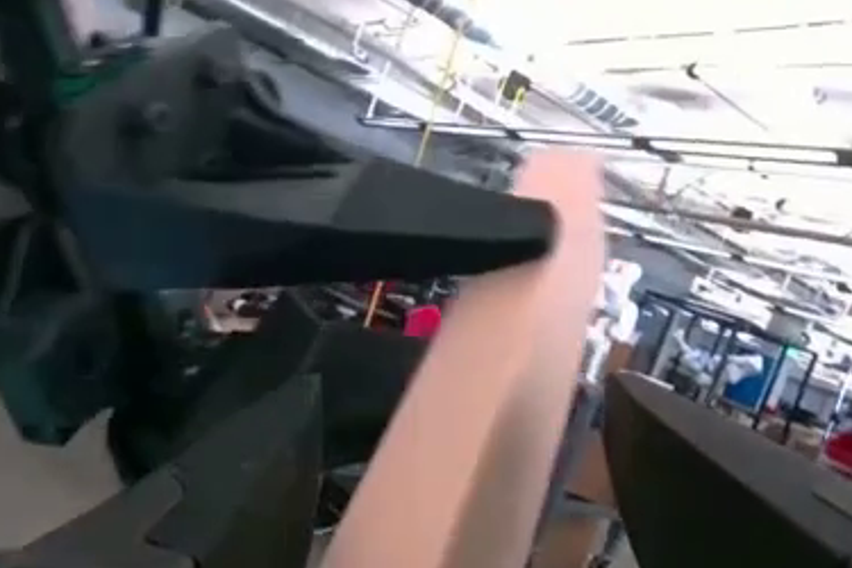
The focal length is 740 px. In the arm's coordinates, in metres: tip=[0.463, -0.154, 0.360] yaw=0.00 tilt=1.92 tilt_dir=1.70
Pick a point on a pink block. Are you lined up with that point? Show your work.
Pink block: pixel (489, 410)
Spot straight below the gripper: (461, 401)
Error right in the image ≈ 0.002 m
Error up in the image ≈ -0.013 m
Image right, in the arm's axes = (cos(yaw), sin(yaw)) = (cos(0.00), sin(0.00)) = (1.000, 0.000)
Image up, in the arm's axes = (-sin(yaw), cos(yaw)) = (0.000, 1.000)
Move = error right × image right + error up × image up = 0.002 × (1.000, 0.000) + (-0.013) × (0.000, 1.000) = (0.002, -0.013) m
New position = tip + move = (0.463, -0.154) + (0.002, -0.013) = (0.465, -0.167) m
Distance to move = √(0.002² + (-0.013)²) = 0.013 m
Lined up (within 0.02 m)? 0.013 < 0.02, so yes
